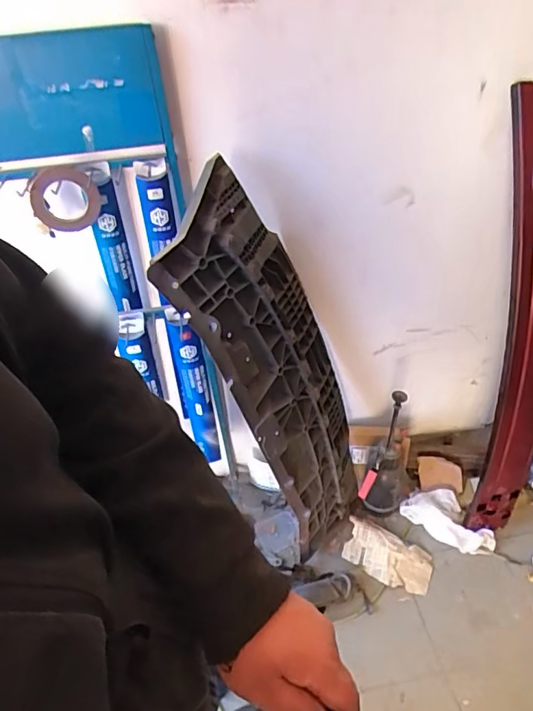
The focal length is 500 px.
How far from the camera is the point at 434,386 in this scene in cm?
165.8

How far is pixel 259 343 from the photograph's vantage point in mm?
1111

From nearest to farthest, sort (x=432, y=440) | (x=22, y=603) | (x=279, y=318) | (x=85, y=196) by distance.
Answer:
1. (x=22, y=603)
2. (x=85, y=196)
3. (x=279, y=318)
4. (x=432, y=440)

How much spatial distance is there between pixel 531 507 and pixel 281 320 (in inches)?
42.01

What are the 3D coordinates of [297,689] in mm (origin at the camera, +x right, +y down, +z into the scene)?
(23, 249, 371)

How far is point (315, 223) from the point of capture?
1271 millimetres

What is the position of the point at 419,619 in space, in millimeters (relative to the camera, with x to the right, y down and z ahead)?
(422, 728, 1372)

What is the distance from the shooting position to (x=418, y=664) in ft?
4.263

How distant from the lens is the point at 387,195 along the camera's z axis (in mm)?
1182

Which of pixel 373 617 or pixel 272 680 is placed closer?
pixel 272 680

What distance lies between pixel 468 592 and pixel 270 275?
1.079 m

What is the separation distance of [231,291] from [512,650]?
1220 mm

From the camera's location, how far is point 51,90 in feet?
2.754

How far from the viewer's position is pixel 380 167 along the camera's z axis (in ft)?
3.806

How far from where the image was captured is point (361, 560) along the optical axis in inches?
57.93

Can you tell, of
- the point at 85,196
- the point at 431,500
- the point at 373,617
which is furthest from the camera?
the point at 431,500

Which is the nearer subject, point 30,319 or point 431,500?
point 30,319

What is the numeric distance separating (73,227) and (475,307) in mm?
1076

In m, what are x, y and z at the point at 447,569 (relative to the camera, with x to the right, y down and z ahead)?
(0.531, 0.628, 1.458)

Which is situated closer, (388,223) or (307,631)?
(307,631)

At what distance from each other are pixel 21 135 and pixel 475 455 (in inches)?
59.42

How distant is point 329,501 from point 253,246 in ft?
2.648

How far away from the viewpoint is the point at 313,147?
1148 millimetres
